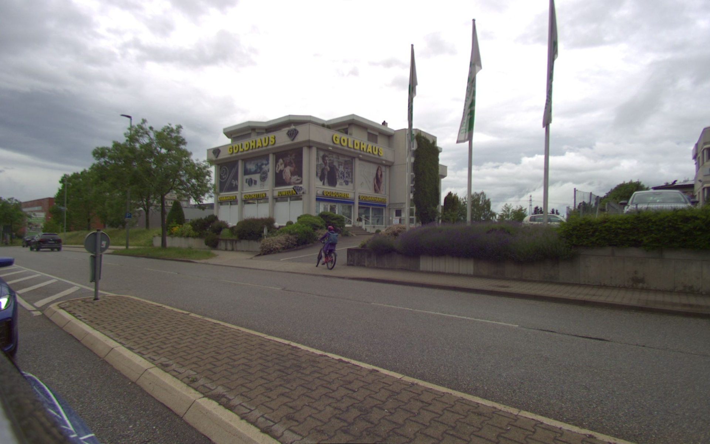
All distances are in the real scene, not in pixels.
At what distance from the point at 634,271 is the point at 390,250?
7259 millimetres

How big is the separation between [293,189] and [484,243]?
25.1m

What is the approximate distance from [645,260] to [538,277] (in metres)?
2.50

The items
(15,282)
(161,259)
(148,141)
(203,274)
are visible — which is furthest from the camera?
(148,141)

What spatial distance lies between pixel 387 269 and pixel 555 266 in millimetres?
5613

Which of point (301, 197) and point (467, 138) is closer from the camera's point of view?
point (467, 138)

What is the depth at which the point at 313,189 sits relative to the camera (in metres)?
33.0

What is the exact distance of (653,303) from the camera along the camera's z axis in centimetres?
905

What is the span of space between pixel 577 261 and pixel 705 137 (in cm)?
2702

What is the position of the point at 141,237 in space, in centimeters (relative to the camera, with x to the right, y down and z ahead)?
(-2567, 202, 4557)

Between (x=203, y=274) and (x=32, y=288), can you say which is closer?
(x=32, y=288)

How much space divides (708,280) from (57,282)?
56.6 ft

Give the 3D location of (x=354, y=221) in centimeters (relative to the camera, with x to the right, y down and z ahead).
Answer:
(52, 3, 3759)

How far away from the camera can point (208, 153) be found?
4308 cm

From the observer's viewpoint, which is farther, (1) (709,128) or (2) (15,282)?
(1) (709,128)

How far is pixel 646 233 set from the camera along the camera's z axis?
916 cm

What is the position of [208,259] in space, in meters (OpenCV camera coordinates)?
(-8.04, 2.13, 21.04)

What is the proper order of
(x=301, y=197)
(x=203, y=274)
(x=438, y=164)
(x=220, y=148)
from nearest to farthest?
(x=203, y=274) < (x=301, y=197) < (x=220, y=148) < (x=438, y=164)

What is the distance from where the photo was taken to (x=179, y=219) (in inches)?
1640

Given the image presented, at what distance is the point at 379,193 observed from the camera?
41432 millimetres

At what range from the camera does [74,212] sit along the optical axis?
6347 cm

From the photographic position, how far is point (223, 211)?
139 feet

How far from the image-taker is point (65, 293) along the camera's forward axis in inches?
353
